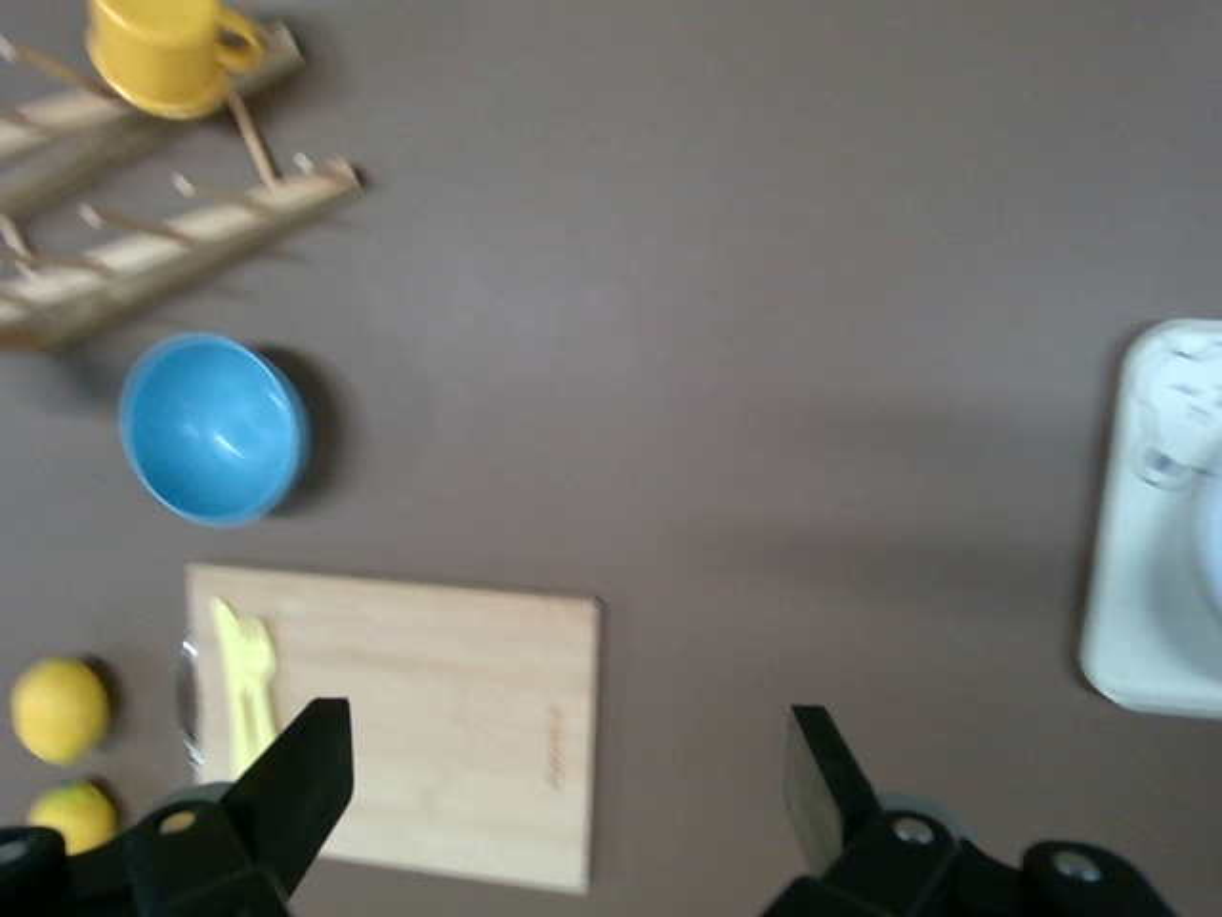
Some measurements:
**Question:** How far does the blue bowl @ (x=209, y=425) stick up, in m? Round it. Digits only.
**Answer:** 0.05

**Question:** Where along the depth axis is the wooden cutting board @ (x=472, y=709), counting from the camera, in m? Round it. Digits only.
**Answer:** 0.57

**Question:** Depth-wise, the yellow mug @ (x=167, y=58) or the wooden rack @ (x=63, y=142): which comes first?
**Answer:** yellow mug

